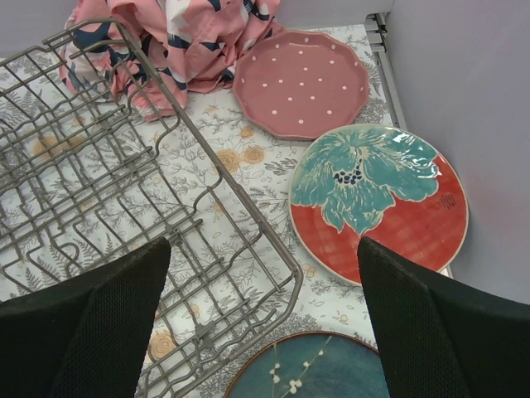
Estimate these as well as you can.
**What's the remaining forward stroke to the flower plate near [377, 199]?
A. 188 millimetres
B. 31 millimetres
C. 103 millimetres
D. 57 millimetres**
A. 188 millimetres

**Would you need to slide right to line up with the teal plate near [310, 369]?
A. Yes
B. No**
A. Yes

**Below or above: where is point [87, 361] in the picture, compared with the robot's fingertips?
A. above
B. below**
B. below

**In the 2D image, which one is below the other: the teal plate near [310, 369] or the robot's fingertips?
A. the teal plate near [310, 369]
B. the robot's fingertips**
A. the teal plate near [310, 369]

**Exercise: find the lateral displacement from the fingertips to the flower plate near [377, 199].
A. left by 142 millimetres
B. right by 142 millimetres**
B. right by 142 millimetres

